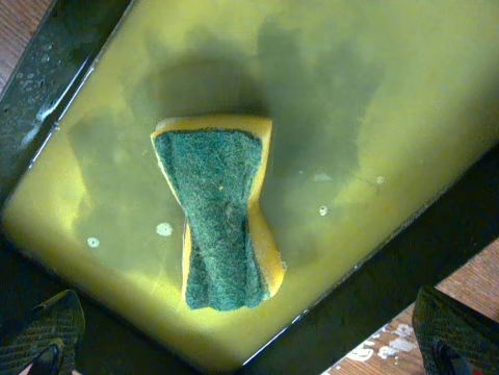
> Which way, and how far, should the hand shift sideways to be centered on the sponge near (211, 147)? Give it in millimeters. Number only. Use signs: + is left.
14
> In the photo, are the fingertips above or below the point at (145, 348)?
above
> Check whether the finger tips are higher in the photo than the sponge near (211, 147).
no
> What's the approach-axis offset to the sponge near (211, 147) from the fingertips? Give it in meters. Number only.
0.055
